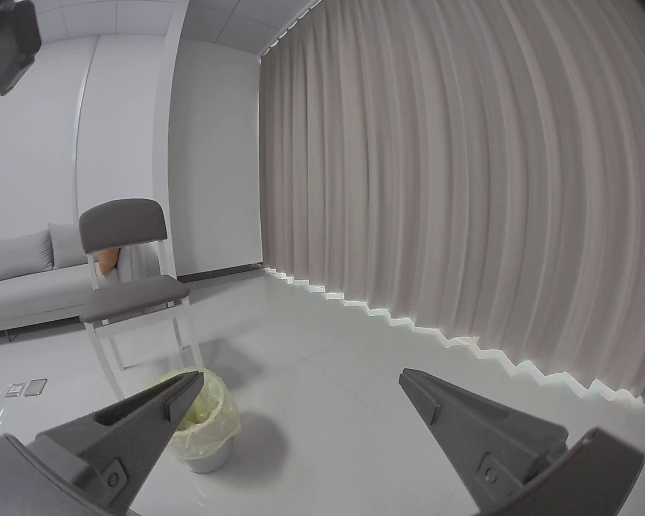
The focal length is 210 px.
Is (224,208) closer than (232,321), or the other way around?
(232,321)

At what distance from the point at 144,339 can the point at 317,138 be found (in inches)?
78.28

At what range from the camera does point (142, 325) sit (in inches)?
21.11

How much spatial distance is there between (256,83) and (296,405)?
332.2 centimetres

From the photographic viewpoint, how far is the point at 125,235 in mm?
693

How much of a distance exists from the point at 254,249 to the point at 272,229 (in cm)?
40.3

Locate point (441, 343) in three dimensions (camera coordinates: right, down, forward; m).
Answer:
(0.691, 0.476, 1.105)

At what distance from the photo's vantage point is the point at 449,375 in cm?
83.7

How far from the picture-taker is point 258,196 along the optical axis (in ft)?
8.315

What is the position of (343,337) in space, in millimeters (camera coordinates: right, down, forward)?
(127, 454, 1189)

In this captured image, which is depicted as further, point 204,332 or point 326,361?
point 204,332

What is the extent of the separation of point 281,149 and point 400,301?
6.105ft

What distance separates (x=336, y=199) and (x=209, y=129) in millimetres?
1721

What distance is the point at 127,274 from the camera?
110.0 cm

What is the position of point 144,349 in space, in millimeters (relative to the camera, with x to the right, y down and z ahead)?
(-992, 510, 895)

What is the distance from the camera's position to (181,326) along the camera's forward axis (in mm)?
1181

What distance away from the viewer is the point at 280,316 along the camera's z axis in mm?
1433

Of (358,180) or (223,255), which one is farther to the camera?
(223,255)

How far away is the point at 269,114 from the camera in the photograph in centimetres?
218.4

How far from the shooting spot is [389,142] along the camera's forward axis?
1297mm

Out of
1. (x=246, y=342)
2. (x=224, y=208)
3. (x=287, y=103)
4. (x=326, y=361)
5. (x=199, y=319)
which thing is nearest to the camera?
(x=326, y=361)

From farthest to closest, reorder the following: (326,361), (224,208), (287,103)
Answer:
(224,208) → (287,103) → (326,361)

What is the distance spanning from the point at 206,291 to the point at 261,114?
2184mm
